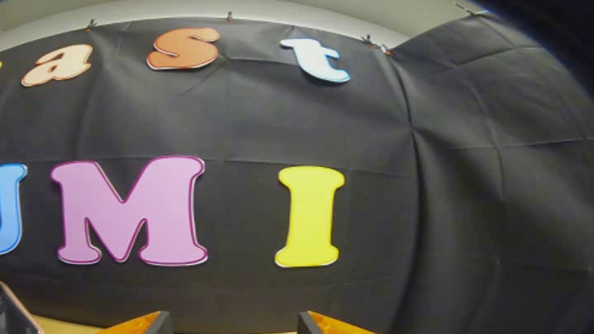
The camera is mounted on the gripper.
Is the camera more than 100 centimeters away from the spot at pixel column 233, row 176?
no
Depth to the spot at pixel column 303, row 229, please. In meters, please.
That's 0.571 meters.
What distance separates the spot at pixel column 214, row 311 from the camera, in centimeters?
Approximately 48.1 centimeters.
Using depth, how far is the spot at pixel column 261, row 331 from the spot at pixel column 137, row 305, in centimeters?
The distance is about 33.6 centimeters.
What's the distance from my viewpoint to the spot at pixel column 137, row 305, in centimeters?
It's roughly 41.9 centimeters from the lens.
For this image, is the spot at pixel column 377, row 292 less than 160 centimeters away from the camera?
yes
